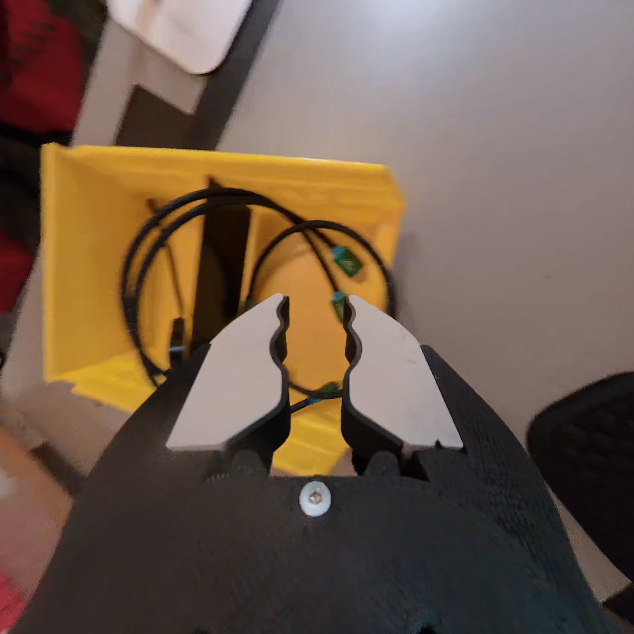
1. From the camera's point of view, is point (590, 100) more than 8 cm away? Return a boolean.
true
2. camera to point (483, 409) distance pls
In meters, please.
0.072 m
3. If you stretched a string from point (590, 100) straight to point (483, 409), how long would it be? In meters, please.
0.280 m
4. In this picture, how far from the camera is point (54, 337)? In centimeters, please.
25.1 cm
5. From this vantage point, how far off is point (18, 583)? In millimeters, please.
396 mm
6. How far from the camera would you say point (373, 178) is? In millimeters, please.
162 mm
